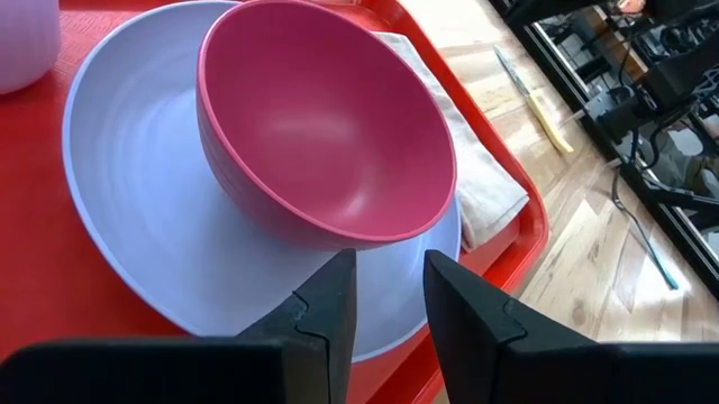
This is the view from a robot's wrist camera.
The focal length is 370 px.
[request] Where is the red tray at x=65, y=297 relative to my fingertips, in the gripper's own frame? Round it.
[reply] 15 centimeters left, 4 centimeters down, 4 centimeters forward.
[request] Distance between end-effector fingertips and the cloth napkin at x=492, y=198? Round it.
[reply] 27 centimeters.
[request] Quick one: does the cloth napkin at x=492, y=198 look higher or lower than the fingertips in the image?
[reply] Higher.
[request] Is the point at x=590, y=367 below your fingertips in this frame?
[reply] Yes.
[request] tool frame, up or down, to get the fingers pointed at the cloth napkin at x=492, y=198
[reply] Down.
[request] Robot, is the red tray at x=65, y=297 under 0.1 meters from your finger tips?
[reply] No.
